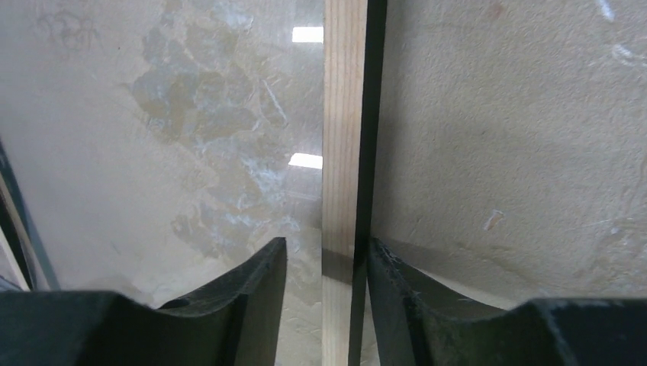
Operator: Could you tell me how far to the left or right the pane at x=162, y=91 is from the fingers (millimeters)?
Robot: left: 85 mm
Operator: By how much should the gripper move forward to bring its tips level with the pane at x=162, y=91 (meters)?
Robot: ~0.072 m
